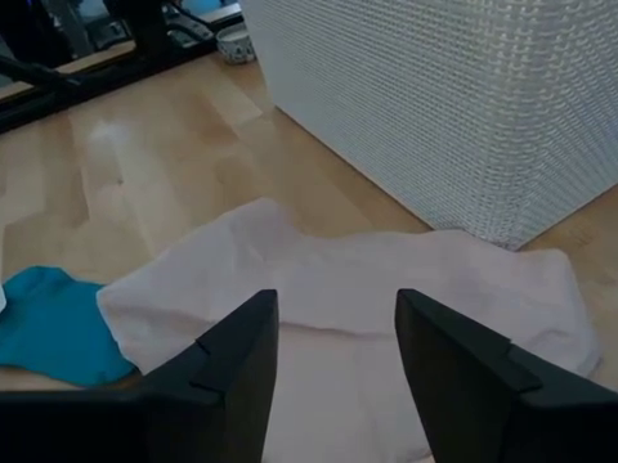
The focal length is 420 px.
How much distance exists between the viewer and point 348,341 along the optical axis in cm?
27.3

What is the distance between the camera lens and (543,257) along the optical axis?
10.33 inches

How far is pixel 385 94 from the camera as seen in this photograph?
282 mm

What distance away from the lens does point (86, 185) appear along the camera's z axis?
45.0 centimetres

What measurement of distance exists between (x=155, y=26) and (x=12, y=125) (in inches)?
9.70

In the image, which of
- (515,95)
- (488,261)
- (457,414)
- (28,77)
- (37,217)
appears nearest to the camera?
(457,414)

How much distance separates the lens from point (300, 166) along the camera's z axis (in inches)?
16.43

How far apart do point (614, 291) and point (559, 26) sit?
0.608ft

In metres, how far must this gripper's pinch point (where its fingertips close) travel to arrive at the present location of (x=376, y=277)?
0.19

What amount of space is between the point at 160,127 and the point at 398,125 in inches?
13.27

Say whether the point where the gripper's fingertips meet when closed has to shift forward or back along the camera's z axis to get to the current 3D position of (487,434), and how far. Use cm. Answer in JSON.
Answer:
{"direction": "back", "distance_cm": 4.5}

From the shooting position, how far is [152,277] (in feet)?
0.90

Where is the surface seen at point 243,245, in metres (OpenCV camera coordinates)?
(-0.049, 0.010, 0.309)

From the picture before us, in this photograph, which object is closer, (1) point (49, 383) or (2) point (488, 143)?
(2) point (488, 143)

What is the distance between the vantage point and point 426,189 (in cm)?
30.3

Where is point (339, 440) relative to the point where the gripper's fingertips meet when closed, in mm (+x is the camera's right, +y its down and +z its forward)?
(10, 99, 125)

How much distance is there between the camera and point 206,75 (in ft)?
1.96

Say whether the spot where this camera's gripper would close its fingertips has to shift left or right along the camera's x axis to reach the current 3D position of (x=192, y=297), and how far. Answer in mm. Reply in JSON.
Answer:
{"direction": "left", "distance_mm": 85}

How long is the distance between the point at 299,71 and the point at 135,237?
8.45 inches

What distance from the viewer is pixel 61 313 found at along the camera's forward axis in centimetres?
31.9

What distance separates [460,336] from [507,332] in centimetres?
18.6

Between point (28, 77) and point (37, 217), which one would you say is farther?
point (28, 77)

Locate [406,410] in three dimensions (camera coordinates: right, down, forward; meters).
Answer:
(0.055, 0.102, 0.238)

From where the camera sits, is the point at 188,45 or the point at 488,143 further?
the point at 188,45

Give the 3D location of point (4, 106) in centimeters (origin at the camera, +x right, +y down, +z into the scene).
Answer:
(-44.4, -18.3, 58.7)

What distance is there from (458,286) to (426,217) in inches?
2.73

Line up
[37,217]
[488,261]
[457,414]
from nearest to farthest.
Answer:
[457,414] < [488,261] < [37,217]
